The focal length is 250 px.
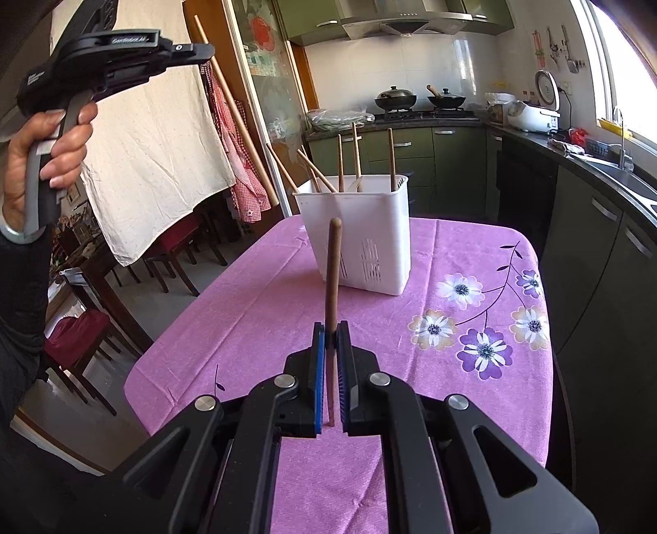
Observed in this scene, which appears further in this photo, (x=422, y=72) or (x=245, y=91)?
(x=422, y=72)

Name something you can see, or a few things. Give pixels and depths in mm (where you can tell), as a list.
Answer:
- white holder (357,238): 313 mm
- dark wooden handle (333,263)

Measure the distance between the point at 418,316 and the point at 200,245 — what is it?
101.25 inches

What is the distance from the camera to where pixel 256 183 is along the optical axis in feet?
4.142

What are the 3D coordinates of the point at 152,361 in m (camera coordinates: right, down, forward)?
(-0.299, 0.155, 0.340)

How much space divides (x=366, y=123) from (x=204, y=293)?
1650mm

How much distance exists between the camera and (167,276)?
211.8 cm

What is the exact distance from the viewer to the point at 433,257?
0.397 meters

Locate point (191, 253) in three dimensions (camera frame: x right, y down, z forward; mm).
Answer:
(-1284, -171, 2180)

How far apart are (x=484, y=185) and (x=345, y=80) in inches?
55.41

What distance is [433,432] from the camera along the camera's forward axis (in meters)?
0.062

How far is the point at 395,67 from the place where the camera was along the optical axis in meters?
1.522

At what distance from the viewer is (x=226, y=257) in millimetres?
2109

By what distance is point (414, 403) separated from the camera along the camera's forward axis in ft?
0.212

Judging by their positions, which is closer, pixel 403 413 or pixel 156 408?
pixel 403 413

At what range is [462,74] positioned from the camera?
139.4cm

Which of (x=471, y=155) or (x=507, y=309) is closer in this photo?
(x=507, y=309)

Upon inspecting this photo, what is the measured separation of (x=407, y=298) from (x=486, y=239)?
214mm
